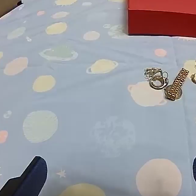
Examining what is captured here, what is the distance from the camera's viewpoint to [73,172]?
18.4 cm

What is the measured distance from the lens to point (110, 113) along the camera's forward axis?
222mm

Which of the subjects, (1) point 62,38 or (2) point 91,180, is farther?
(1) point 62,38

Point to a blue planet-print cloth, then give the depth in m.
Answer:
(58, 100), 0.245 m

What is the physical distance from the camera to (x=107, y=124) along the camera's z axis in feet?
0.701

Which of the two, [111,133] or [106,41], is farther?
[106,41]

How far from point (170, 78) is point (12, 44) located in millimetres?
308

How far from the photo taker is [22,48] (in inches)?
13.22

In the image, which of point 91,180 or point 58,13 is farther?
point 58,13

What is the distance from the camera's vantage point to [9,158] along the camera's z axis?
20.2 centimetres

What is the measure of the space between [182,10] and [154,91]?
0.256 metres

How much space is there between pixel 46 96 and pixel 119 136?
115 millimetres

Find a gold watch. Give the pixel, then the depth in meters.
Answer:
[177, 84], 0.229 meters

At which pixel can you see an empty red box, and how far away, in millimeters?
[183, 19], 269 millimeters

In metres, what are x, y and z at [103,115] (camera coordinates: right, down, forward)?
(0.006, 0.021, 0.222)

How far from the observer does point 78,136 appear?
209mm

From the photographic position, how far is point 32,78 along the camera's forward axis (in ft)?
0.911

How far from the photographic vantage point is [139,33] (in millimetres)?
311

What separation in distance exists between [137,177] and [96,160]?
4.6 centimetres

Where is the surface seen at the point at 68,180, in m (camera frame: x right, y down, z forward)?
(-0.032, 0.084, 0.179)
